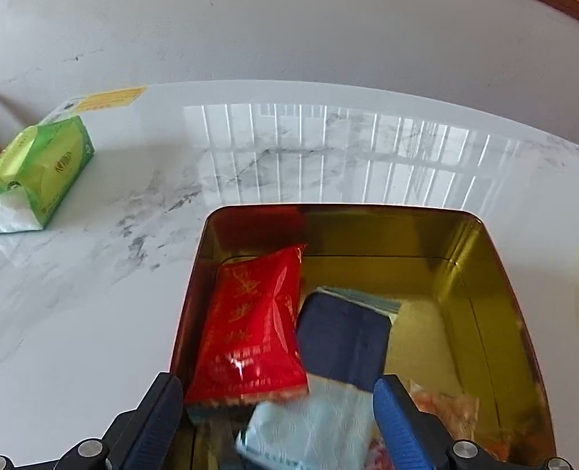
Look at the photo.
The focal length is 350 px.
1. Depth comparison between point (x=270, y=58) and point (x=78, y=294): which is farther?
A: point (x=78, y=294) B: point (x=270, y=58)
B: point (x=270, y=58)
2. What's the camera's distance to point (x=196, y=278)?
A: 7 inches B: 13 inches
A: 7 inches
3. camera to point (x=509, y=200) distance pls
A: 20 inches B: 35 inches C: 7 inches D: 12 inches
D: 12 inches
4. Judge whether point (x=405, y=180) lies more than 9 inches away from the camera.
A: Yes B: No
A: Yes
